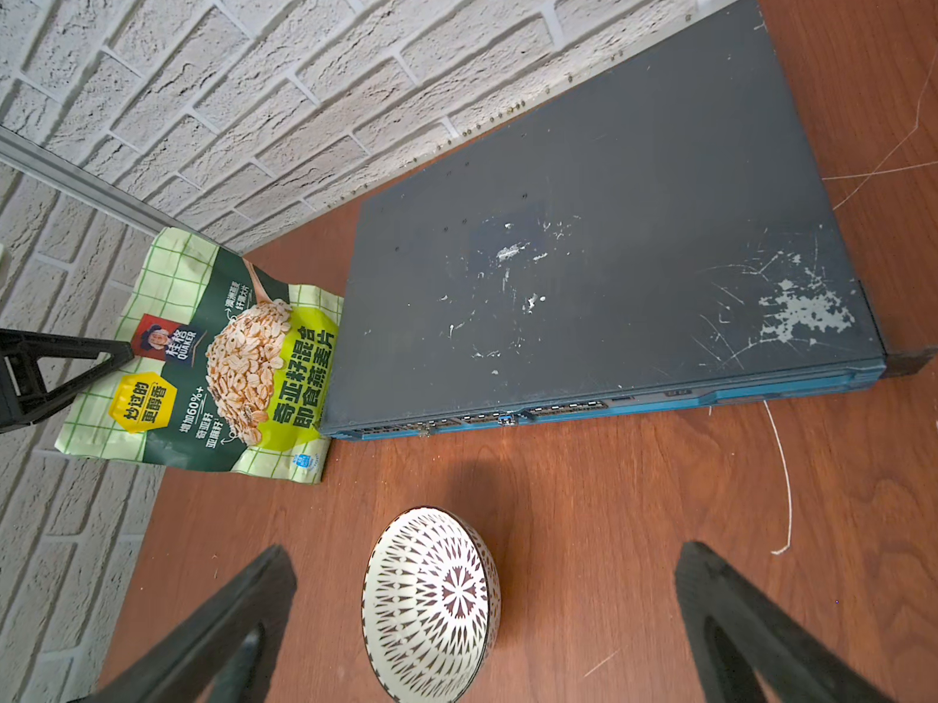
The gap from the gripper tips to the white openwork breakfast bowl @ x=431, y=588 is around ten inches.
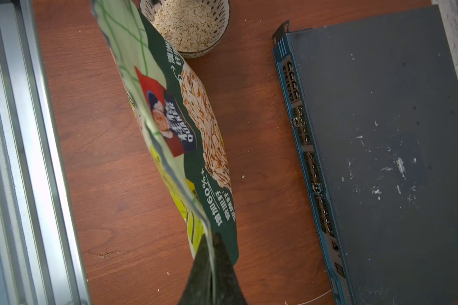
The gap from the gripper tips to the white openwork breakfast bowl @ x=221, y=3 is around eleven inches.
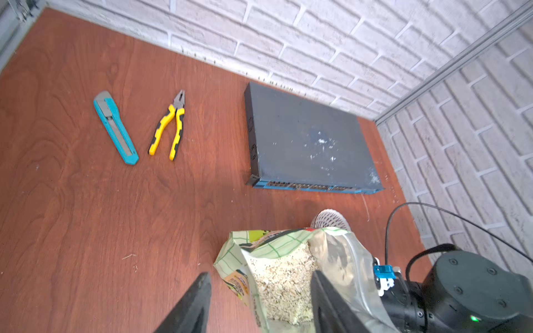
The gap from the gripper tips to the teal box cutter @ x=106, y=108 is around seventeen inches.
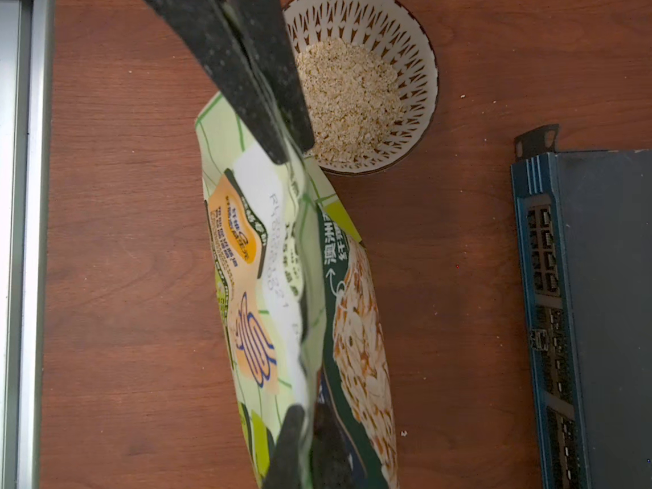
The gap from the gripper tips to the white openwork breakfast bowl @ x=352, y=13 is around ten inches.
